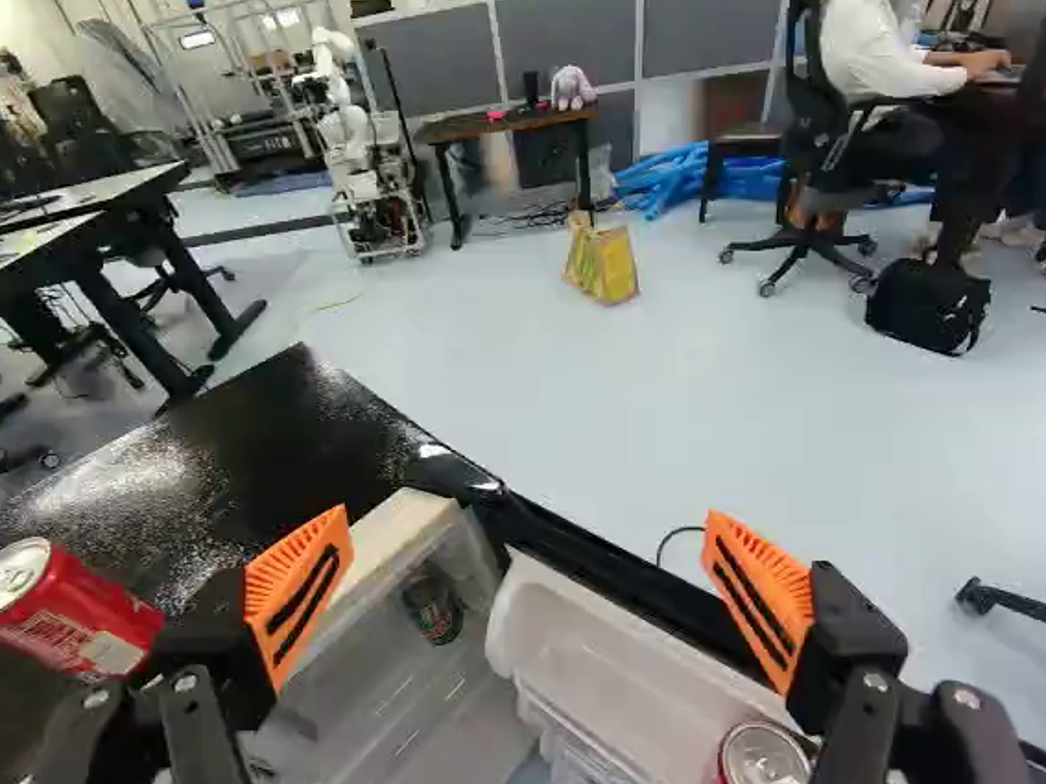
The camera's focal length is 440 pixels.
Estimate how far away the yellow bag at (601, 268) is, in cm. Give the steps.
Physical span ≈ 30.9 cm
Edges: (598, 299), (605, 229)
Span in the image = √((605 - 598)² + (299 - 229)²) = 70 px
Distance from the camera = focal length · physical span / span in the image = 440 · 30.9 / 70 = 194.2 cm
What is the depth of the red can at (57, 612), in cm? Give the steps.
Physical span ≈ 5.7 cm
Edges: (37, 655), (82, 564)
Span in the image = √((82 - 37)² + (655 - 564)²) = 102 px
Distance from the camera = focal length · physical span / span in the image = 440 · 5.7 / 102 = 24.6 cm
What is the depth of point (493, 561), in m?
0.462
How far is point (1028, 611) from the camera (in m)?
0.875
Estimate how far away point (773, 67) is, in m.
2.787
